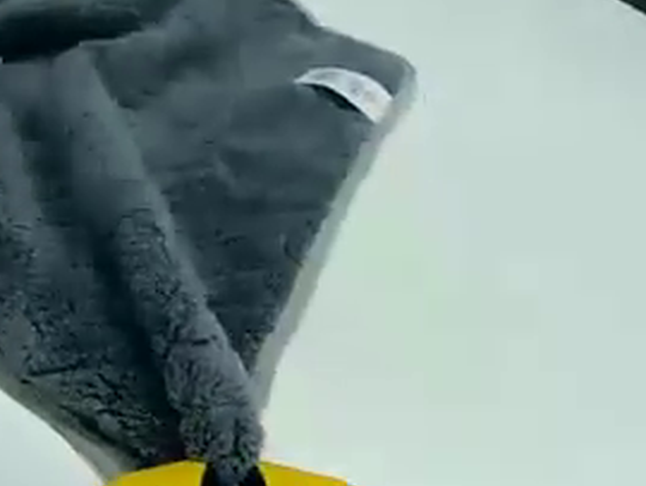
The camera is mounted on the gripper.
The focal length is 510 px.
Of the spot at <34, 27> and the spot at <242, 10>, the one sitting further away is the spot at <242, 10>.
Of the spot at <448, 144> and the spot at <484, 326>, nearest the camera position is the spot at <484, 326>.
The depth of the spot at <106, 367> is 0.133 m.
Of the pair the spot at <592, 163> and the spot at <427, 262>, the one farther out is the spot at <592, 163>.
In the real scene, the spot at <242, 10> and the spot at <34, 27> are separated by 0.127 m, point to point.
